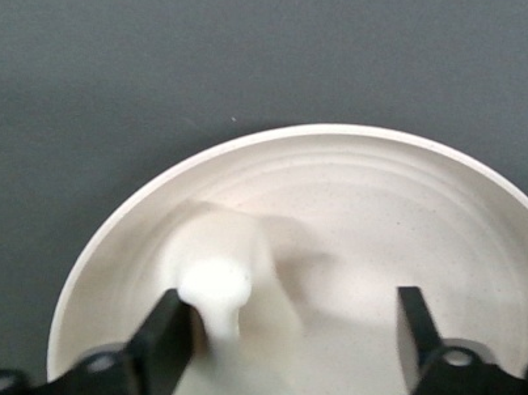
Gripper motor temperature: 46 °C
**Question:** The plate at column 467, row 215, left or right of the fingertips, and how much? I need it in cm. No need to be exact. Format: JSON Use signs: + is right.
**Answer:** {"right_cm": 6}

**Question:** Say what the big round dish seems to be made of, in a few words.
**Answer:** Glazed ceramic or stoneware, it seems

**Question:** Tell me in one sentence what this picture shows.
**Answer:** A pale, smooth, rounded object rests in an off-white round dish on a dark grey surface, with the black jaws of a gripper reaching in from the bottom.

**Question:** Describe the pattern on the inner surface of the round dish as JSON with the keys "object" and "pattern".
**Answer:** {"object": "round dish", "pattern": "faint concentric rings with small dark specks"}

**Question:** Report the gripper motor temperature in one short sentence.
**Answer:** The gripper motor temperature is 46 °C.

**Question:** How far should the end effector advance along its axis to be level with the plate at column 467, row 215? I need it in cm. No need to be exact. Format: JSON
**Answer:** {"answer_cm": 2}

